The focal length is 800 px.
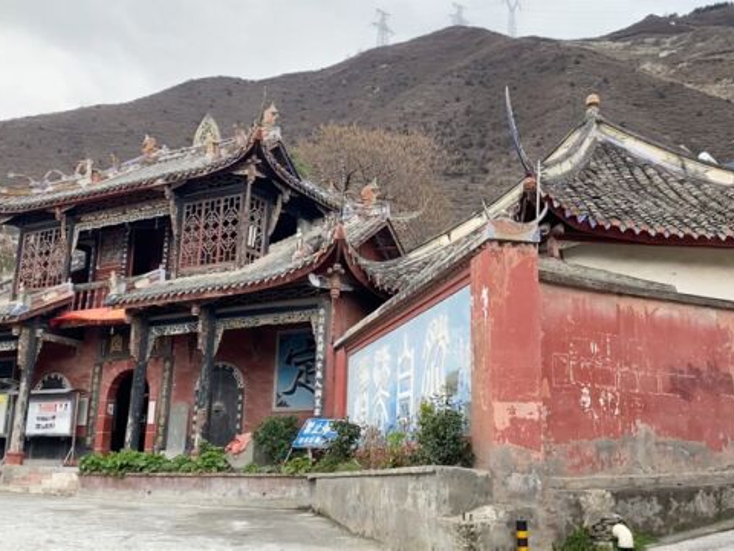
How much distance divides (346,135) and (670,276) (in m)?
36.5

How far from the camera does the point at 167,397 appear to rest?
18.4 meters

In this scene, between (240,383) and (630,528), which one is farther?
(240,383)

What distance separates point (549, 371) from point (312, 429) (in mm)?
6399

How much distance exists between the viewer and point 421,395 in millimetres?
9059

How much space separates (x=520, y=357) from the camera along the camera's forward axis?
22.5 ft

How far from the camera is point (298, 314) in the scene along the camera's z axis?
52.2 feet

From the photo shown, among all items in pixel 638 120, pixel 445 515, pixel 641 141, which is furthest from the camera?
pixel 638 120

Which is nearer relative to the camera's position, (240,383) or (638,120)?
(240,383)

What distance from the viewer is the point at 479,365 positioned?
697cm

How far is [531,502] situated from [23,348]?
16038 mm

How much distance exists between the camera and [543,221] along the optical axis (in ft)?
29.3

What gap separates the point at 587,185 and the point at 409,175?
3161 cm

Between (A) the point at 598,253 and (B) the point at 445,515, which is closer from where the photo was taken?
(B) the point at 445,515

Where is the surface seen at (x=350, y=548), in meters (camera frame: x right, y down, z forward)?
(-0.16, 2.73, 7.99)

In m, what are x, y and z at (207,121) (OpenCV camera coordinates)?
(-4.59, -4.41, 22.98)

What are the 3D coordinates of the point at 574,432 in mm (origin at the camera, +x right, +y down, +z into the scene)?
(1867, 1412, 7193)

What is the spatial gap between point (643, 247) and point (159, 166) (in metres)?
16.1

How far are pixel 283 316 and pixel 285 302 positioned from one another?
28 cm

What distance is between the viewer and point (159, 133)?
79.1 metres

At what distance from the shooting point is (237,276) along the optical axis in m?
16.8

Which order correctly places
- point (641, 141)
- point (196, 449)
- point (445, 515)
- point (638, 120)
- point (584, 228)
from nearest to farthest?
1. point (445, 515)
2. point (584, 228)
3. point (641, 141)
4. point (196, 449)
5. point (638, 120)

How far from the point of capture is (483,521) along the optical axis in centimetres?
621
